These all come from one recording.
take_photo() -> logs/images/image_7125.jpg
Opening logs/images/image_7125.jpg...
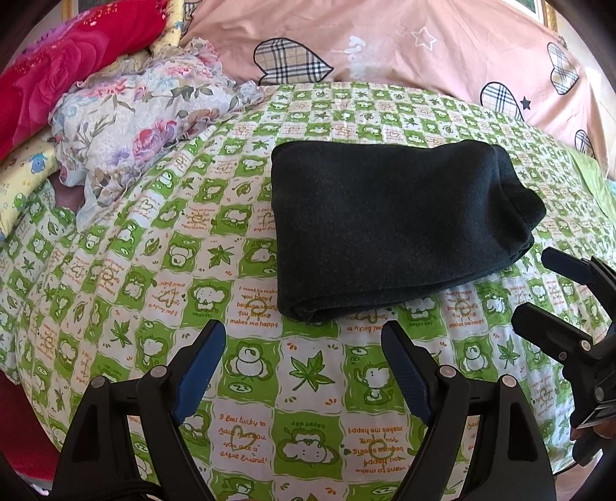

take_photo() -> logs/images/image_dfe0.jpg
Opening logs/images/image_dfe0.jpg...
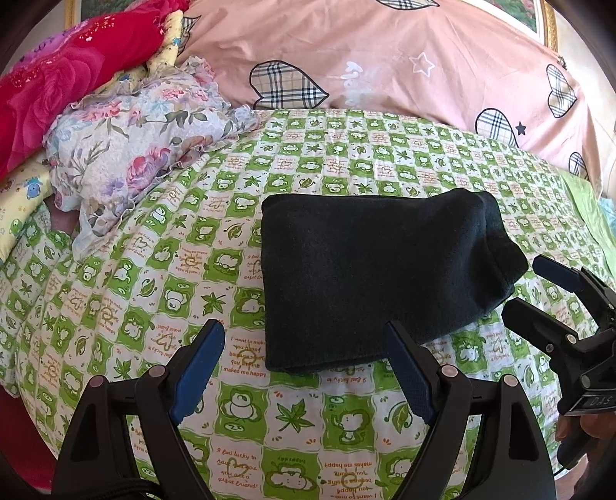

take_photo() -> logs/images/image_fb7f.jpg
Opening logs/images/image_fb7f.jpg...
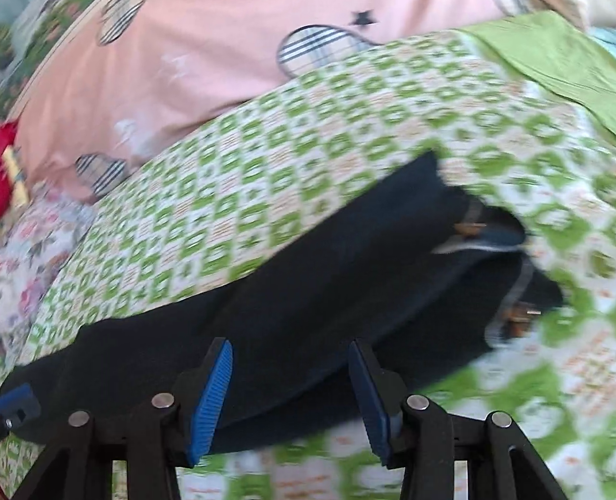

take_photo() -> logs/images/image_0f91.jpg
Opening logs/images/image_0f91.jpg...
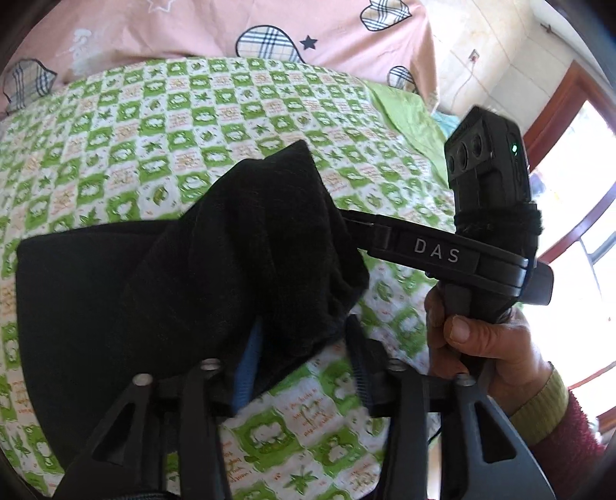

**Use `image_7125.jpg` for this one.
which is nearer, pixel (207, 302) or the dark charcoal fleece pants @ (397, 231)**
The dark charcoal fleece pants @ (397, 231)

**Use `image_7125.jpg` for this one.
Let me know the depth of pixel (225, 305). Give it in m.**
Approximately 0.171 m

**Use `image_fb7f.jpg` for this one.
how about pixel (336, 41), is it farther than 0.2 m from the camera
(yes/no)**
Yes

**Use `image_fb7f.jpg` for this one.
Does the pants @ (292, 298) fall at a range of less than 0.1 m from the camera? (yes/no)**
No

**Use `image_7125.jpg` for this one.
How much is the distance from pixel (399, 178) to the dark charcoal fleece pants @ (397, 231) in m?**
Approximately 0.052 m

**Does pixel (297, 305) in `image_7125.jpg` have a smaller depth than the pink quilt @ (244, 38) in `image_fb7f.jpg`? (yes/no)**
Yes

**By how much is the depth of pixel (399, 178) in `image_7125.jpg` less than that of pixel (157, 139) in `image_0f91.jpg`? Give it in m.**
0.078 m

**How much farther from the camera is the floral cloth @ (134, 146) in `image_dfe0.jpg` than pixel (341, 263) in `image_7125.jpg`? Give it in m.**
0.159 m

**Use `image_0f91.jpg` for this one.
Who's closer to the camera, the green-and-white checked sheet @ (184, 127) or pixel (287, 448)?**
Pixel (287, 448)

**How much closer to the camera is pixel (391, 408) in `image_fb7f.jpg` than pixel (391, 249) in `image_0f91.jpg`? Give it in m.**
0.035 m

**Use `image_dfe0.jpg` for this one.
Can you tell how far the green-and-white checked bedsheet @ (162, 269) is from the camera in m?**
Approximately 0.232 m

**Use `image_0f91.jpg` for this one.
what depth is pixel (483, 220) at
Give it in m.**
Approximately 0.105 m

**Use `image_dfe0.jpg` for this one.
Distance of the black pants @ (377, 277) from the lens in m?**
Approximately 0.162 m

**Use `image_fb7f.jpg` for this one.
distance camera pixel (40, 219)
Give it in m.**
Approximately 0.523 m

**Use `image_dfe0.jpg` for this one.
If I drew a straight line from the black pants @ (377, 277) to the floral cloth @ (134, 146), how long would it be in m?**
Approximately 0.403 m

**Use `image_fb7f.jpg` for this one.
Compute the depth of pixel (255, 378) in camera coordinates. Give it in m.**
Approximately 0.167 m

